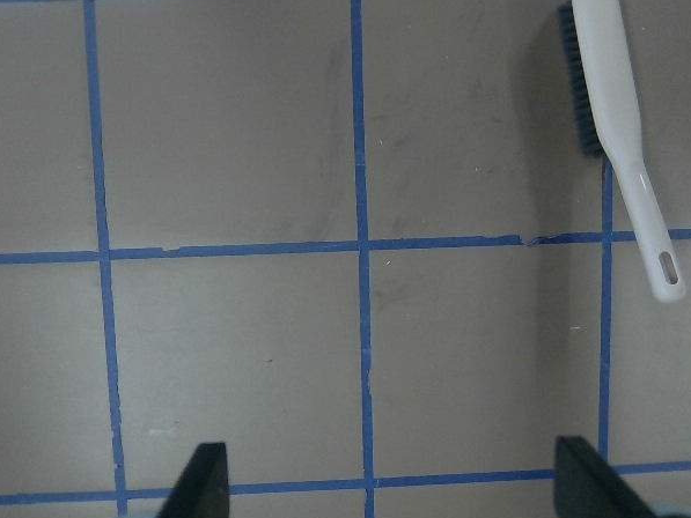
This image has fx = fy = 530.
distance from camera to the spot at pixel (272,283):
51.7 cm
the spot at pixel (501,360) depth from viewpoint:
53.1 cm
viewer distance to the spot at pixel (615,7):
45.1 cm
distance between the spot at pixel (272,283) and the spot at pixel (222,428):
15.3 cm
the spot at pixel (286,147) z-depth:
50.3 cm
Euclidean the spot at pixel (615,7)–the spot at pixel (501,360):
33.5 cm
